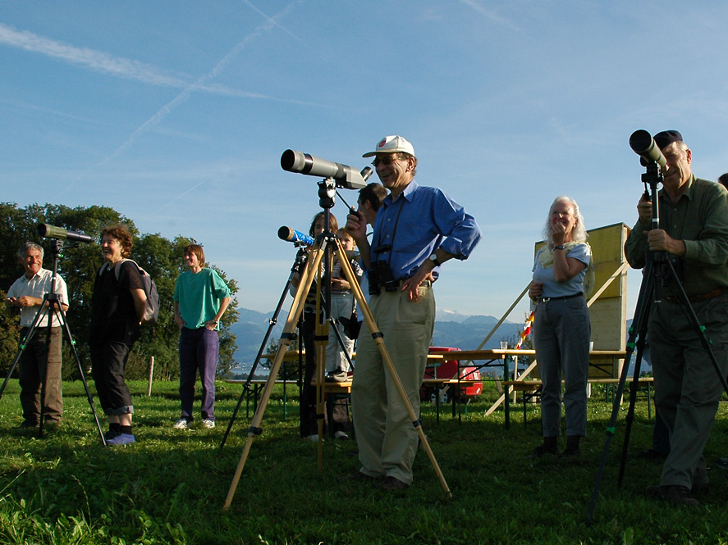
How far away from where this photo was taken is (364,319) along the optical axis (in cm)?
415

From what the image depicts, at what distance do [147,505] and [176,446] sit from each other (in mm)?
2296

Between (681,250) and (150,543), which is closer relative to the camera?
(150,543)

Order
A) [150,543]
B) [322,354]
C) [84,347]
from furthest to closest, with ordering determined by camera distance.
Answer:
[84,347] → [322,354] → [150,543]

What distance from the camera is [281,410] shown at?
9.18 m

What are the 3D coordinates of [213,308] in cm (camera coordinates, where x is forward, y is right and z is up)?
(731, -170, -41)

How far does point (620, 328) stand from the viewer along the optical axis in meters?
10.6

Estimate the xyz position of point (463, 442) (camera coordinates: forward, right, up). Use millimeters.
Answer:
(5774, 900, -1538)

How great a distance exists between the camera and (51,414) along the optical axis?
22.3ft

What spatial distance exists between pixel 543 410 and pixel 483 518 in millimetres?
2213

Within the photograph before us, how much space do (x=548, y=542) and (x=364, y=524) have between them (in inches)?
34.5

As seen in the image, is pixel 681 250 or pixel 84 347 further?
pixel 84 347

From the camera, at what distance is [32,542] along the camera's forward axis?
2.78 meters

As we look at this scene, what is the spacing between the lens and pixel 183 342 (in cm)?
722

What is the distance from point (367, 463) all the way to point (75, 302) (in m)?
40.4

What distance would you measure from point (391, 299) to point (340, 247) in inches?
18.9

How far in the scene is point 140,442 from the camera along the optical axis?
5.78 m

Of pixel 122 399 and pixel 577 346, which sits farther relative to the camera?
pixel 122 399

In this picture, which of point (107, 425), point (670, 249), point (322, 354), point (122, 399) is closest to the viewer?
point (670, 249)

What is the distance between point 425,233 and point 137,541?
8.06ft

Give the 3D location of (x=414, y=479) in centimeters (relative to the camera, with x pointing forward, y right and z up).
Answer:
(416, 33, -135)

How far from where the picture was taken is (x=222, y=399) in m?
11.6

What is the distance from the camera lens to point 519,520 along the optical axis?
3.15m
